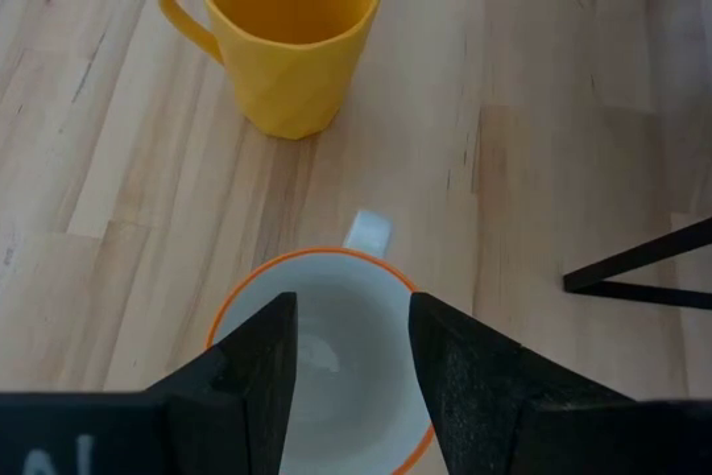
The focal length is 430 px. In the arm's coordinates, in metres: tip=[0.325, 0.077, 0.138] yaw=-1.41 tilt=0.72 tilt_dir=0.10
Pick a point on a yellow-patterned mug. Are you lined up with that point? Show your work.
Yellow-patterned mug: at (273, 61)
Going straight down, the gripper lands at: (328, 368)
Gap right in the image ≈ -0.031 m
Gap up in the image ≈ 0.134 m
Image right, in the arm's axes = (cos(yaw), sin(yaw)) = (cos(-1.41), sin(-1.41)) = (0.160, -0.987)
Image up, in the arm's axes = (-sin(yaw), cos(yaw)) = (0.987, 0.160)
Move = gap right × image right + gap up × image up = -0.031 × (0.160, -0.987) + 0.134 × (0.987, 0.160) = (0.127, 0.052) m
Target = tip + move = (0.325, 0.077) + (0.127, 0.052) = (0.452, 0.129) m
Distance to move = √(0.127² + 0.052²) = 0.137 m
Lined up (within 0.02 m)? 0.137 ≥ 0.02, so no
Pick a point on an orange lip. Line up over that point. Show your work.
Orange lip: at (352, 252)
Going straight down, the gripper lands at: (328, 368)
Gap right in the image ≈ 0.003 m
Gap up in the image ≈ 0.032 m
Image right, in the arm's axes = (cos(yaw), sin(yaw)) = (cos(-1.41), sin(-1.41)) = (0.160, -0.987)
Image up, in the arm's axes = (-sin(yaw), cos(yaw)) = (0.987, 0.160)
Move = gap right × image right + gap up × image up = 0.003 × (0.160, -0.987) + 0.032 × (0.987, 0.160) = (0.032, 0.002) m
Target = tip + move = (0.325, 0.077) + (0.032, 0.002) = (0.357, 0.079) m
Distance to move = √(0.032² + 0.002²) = 0.032 m
Already lined up (within 0.02 m)? 0.032 ≥ 0.02, so no
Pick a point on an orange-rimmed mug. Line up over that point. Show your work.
Orange-rimmed mug: at (359, 429)
Going straight down, the gripper lands at: (328, 368)
Gap right in the image ≈ 0.006 m
Gap up in the image ≈ -0.029 m
Image right, in the arm's axes = (cos(yaw), sin(yaw)) = (cos(-1.41), sin(-1.41)) = (0.160, -0.987)
Image up, in the arm's axes = (-sin(yaw), cos(yaw)) = (0.987, 0.160)
Move = gap right × image right + gap up × image up = 0.006 × (0.160, -0.987) + (-0.029) × (0.987, 0.160) = (-0.028, -0.011) m
Target = tip + move = (0.325, 0.077) + (-0.028, -0.011) = (0.297, 0.066) m
Distance to move = √((-0.028)² + (-0.011)²) = 0.030 m
Already lined up (within 0.02 m)? 0.030 ≥ 0.02, so no
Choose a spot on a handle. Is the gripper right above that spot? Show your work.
Handle: at (197, 34)
Going straight down, the gripper lands at: (328, 368)
Gap right in the image ≈ -0.077 m
Gap up in the image ≈ 0.171 m
Image right, in the arm's axes = (cos(yaw), sin(yaw)) = (cos(-1.41), sin(-1.41)) = (0.160, -0.987)
Image up, in the arm's axes = (-sin(yaw), cos(yaw)) = (0.987, 0.160)
Move = gap right × image right + gap up × image up = -0.077 × (0.160, -0.987) + 0.171 × (0.987, 0.160) = (0.156, 0.103) m
Target = tip + move = (0.325, 0.077) + (0.156, 0.103) = (0.481, 0.180) m
Distance to move = √(0.156² + 0.103²) = 0.187 m
Lined up (within 0.02 m)? 0.187 ≥ 0.02, so no
